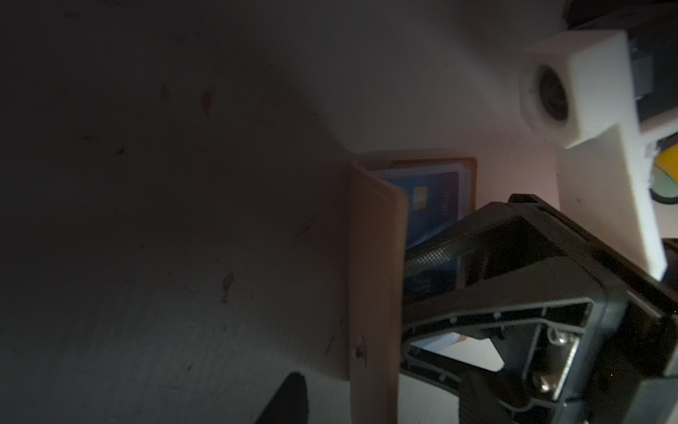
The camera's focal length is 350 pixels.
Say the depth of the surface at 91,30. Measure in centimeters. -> 10.9
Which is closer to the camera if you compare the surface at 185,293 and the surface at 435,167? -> surface at 185,293
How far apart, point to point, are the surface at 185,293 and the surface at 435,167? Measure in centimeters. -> 12.2
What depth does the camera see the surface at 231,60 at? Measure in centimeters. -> 12.6
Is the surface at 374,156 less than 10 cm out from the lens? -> No
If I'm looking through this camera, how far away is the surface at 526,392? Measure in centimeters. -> 13.0
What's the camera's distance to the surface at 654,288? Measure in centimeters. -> 11.0
